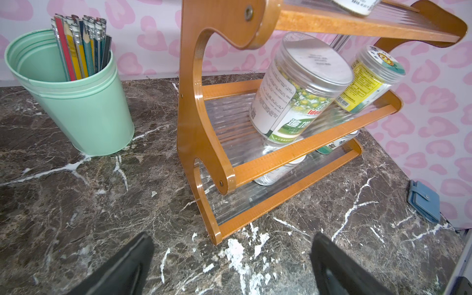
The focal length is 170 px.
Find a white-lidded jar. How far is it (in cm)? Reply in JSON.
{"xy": [308, 75], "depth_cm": 15.5}
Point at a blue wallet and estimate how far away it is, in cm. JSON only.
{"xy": [423, 198], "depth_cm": 48.2}
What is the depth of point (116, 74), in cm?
23.9
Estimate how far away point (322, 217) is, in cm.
37.5
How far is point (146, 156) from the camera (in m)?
0.332
